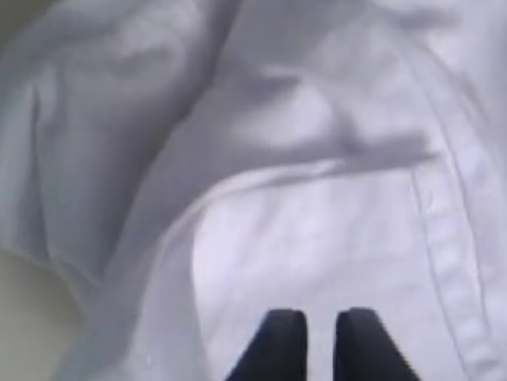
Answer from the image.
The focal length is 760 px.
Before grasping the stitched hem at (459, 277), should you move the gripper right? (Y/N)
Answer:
Y.
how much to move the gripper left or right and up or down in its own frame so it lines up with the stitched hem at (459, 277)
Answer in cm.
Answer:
3.8cm to the right, 2.9cm down.
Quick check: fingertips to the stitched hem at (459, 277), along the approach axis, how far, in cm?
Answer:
7.5cm.
